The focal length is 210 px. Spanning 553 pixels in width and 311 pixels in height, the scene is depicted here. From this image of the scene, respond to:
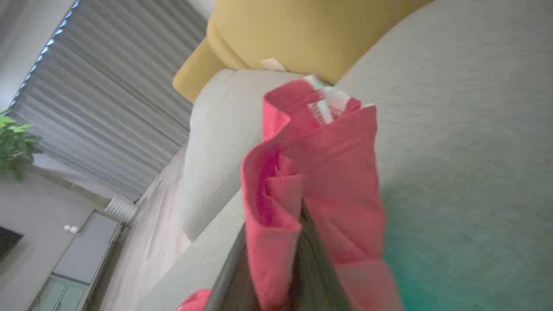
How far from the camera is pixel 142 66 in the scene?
296.1cm

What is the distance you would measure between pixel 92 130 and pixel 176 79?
5.687 ft

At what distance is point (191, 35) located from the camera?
299.1 centimetres

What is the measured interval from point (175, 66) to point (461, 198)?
3.710 m

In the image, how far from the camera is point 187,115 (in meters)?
3.387

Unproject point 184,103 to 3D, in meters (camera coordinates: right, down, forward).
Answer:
(-1.445, -1.087, 3.322)

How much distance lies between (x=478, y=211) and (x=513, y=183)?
24mm

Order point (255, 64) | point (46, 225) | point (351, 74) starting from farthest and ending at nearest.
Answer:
1. point (46, 225)
2. point (255, 64)
3. point (351, 74)

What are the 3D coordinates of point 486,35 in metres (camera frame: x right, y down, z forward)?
(0.190, -0.124, 0.181)

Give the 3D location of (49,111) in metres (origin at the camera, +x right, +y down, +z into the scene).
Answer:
(-3.178, -0.852, 2.815)

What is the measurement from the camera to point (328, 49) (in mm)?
448

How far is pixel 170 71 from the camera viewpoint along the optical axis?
308.7 centimetres

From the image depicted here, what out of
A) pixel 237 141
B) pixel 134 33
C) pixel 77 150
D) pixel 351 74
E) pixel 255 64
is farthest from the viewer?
pixel 77 150

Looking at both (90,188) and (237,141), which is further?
(90,188)

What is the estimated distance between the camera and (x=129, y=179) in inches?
138.86

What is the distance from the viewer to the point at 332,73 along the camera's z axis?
0.504 m

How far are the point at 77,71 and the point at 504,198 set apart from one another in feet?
13.424

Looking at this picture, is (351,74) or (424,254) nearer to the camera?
(424,254)

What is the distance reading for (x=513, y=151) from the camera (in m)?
0.119

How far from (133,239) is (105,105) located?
2046 millimetres

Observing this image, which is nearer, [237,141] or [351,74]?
[351,74]

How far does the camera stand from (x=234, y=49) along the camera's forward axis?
129.4 cm

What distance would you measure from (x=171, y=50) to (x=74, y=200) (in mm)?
2475
